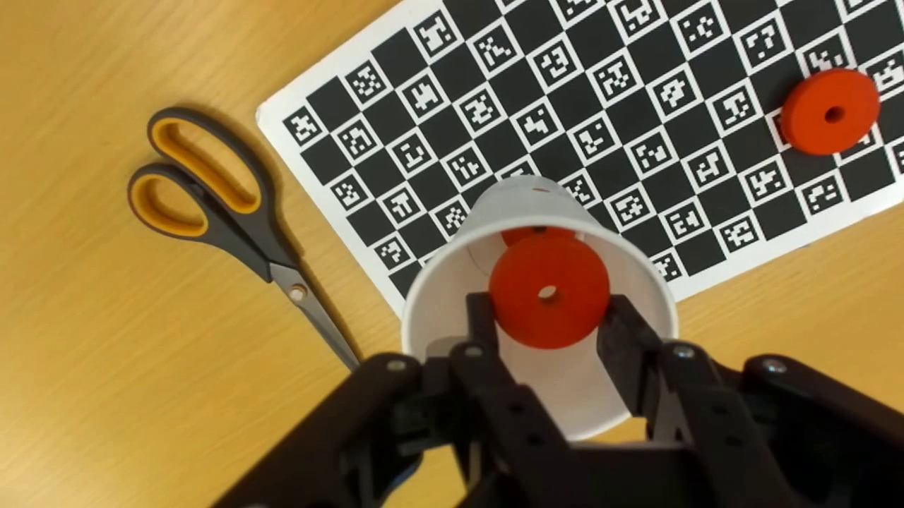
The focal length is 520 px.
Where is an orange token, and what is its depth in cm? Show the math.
Location: (830, 113)
Endpoints: (830, 70), (830, 154)
Size in pixels = 154 − 70 = 84 px
Physical size ≈ 3.6 cm
Depth = focal length × physical size ÷ size in pixels = 520 × 3.6 ÷ 84 = 22.3 cm
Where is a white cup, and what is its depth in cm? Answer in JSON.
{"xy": [441, 323], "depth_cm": 20.1}
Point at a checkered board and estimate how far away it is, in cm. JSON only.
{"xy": [613, 96], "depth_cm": 24.0}
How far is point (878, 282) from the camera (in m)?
0.290
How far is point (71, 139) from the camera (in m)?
0.278
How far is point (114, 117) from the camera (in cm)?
27.1
